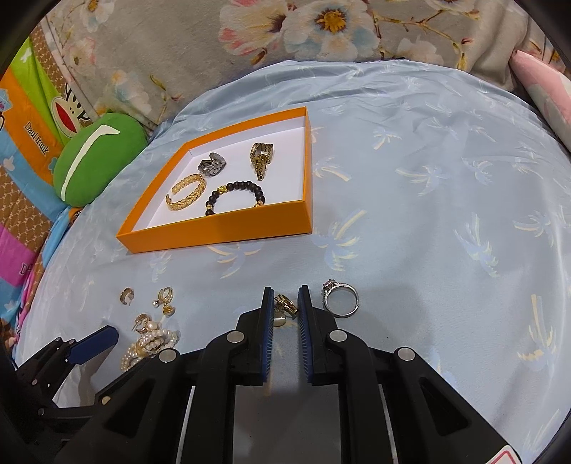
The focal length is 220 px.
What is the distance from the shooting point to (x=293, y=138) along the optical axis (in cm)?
26.8

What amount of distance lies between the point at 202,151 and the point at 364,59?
17.31 inches

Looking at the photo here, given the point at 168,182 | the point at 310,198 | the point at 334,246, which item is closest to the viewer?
the point at 334,246

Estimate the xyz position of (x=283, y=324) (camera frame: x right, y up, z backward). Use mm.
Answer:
(-2, -49, -121)

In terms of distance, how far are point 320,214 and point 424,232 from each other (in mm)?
80

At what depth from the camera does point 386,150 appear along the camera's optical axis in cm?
20.3

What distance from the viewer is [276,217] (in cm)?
14.9

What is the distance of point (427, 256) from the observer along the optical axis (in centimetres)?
12.0

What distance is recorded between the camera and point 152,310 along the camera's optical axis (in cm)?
15.2

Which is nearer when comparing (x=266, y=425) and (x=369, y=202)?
(x=266, y=425)

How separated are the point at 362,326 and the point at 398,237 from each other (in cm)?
6.6

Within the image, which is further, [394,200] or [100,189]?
[100,189]

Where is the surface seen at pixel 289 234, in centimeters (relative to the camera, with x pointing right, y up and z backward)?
(0.2, 0.4, -16.1)

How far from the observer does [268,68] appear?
1.227 feet

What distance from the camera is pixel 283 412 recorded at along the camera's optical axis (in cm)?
8.8

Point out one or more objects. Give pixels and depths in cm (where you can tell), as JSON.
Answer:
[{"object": "small gold earring", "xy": [284, 306], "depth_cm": 12.5}, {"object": "silver ring", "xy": [340, 298]}, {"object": "orange box", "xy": [217, 234], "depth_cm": 16.8}]

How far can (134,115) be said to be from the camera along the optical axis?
1.633 ft

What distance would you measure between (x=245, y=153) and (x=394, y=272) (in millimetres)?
240
